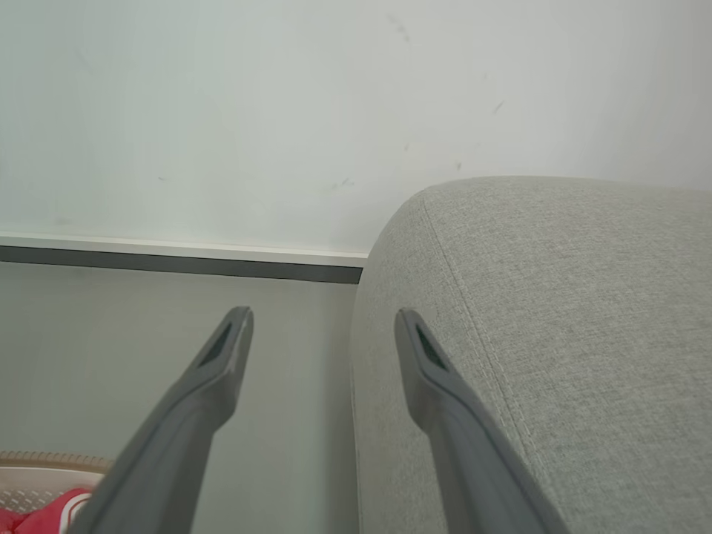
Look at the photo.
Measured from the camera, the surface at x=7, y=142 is 53.1 centimetres away.
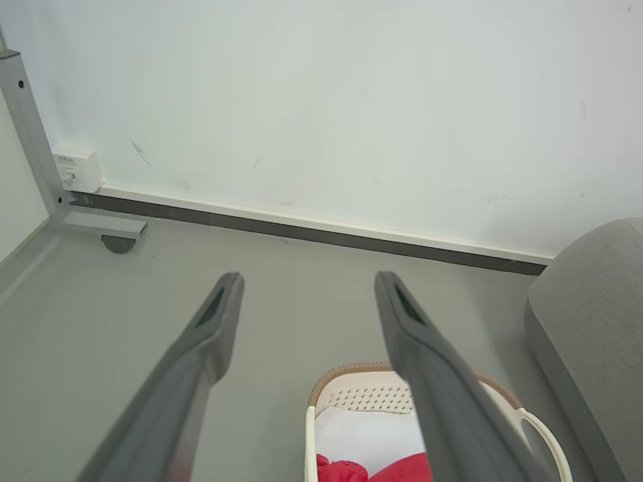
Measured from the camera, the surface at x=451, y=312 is 77.1 centimetres away.
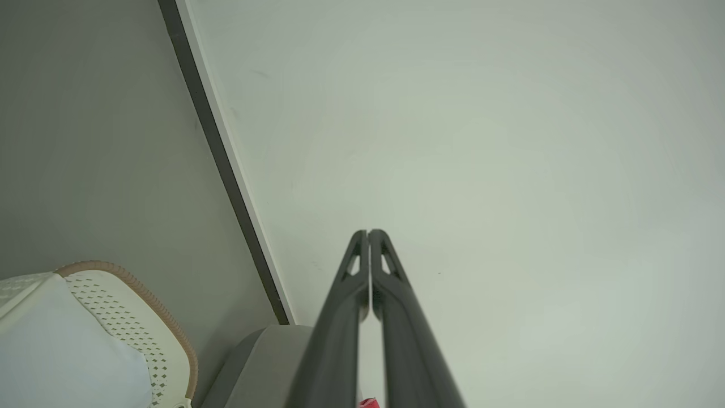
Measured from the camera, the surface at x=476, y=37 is 56.3 centimetres away.
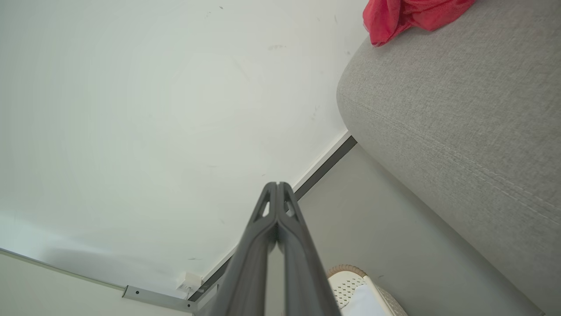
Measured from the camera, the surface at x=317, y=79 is 65.9 centimetres away.
